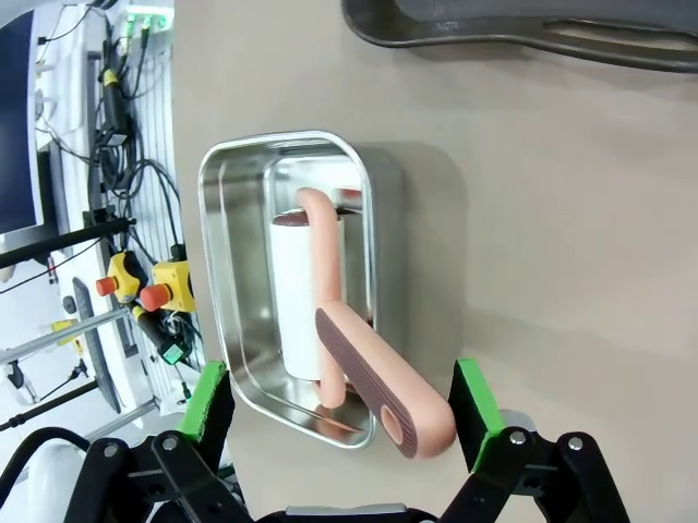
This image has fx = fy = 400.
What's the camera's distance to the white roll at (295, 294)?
229 millimetres

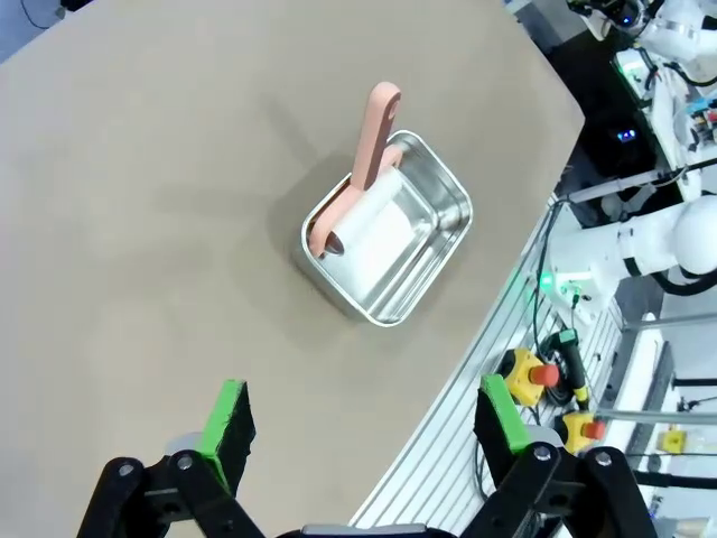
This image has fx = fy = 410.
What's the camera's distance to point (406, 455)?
573 millimetres

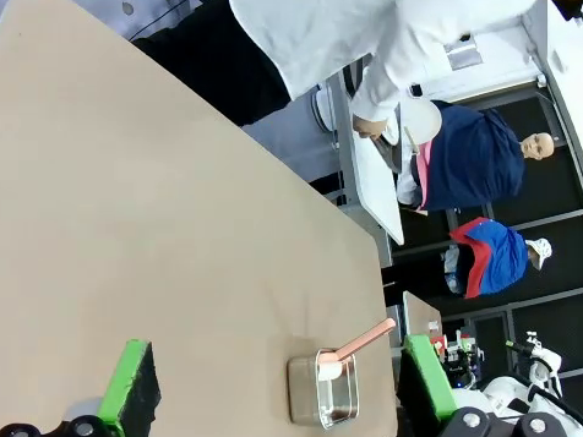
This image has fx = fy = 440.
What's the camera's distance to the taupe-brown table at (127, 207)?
441 millimetres

